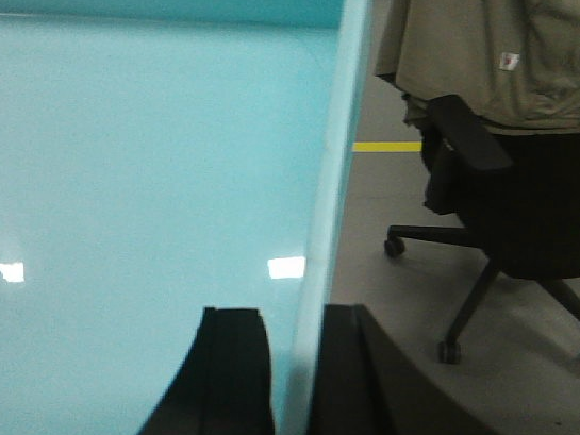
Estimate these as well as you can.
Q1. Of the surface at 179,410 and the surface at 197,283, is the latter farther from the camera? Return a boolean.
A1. True

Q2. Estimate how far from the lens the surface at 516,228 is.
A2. Approx. 1062 millimetres

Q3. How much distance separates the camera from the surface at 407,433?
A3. Approx. 71 millimetres

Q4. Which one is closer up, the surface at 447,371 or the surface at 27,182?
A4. The surface at 27,182

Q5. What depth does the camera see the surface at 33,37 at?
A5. Approx. 229 millimetres

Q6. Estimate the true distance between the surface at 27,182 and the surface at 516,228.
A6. Approx. 1014 millimetres

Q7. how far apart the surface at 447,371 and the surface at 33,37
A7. Approx. 1331 millimetres

